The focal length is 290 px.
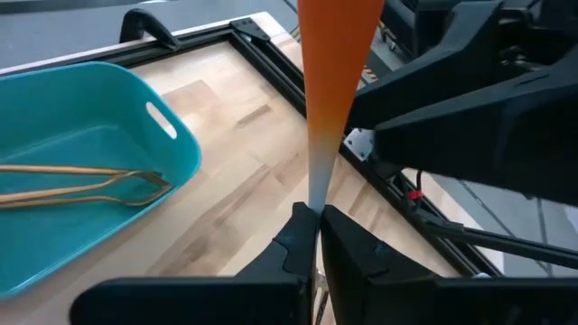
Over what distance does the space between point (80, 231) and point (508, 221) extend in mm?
3357

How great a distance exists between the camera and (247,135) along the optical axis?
1.434ft

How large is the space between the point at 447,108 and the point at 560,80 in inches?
1.11

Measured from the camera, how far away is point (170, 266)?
0.955 feet

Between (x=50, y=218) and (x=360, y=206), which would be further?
(x=360, y=206)

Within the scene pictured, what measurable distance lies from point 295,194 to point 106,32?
173.1cm

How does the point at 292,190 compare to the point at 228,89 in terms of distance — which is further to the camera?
the point at 228,89

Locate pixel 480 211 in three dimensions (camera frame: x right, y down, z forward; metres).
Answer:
(1.643, 0.402, 2.524)

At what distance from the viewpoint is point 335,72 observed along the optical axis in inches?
2.72

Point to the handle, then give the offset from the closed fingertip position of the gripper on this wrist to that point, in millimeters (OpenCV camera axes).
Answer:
(336, 62), offset (0, -43, -42)

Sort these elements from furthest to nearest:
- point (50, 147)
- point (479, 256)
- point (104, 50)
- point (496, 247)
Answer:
point (479, 256) > point (496, 247) > point (104, 50) > point (50, 147)

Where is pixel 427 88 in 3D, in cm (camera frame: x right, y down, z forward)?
(5.6, -3.2, 12.0)

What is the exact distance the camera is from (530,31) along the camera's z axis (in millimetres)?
124

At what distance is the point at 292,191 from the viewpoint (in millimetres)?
426

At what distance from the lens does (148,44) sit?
16.21 inches

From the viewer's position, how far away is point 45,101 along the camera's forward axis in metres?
0.262

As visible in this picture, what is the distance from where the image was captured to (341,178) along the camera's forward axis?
497 mm

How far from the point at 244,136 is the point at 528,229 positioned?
3.499 m
